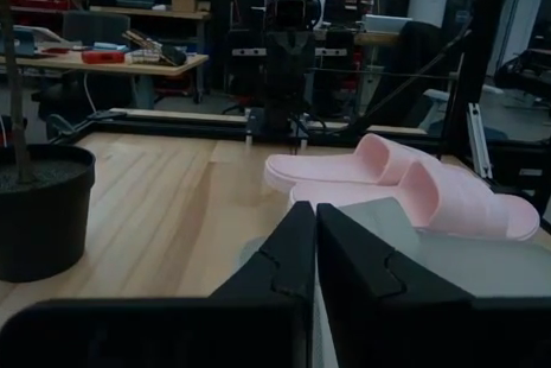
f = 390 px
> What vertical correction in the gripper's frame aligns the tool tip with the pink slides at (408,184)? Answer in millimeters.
down: 109
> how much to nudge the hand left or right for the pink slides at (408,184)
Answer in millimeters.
right: 124
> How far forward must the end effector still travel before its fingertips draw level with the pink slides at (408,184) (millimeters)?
276
